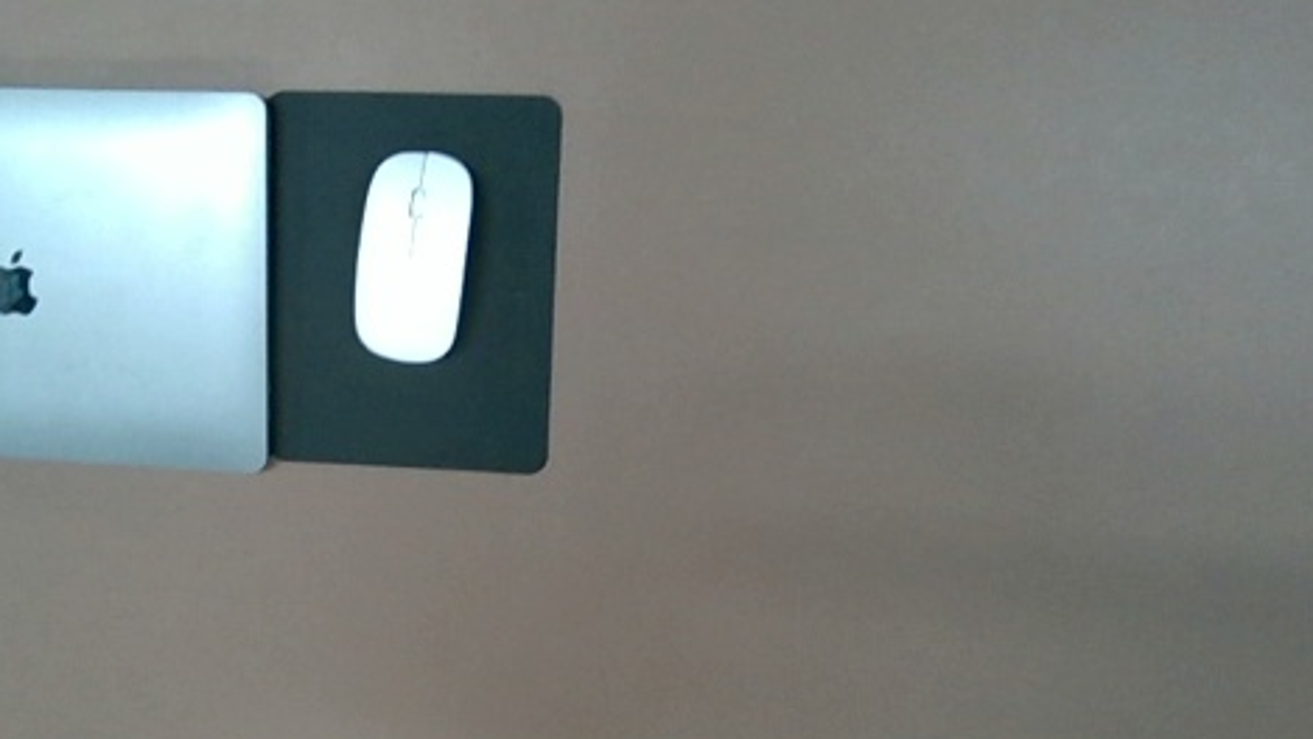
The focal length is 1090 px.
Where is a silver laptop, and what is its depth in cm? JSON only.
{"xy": [20, 272], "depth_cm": 61.8}
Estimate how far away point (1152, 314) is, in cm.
57.5
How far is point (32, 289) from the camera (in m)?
0.620
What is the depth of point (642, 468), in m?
0.616
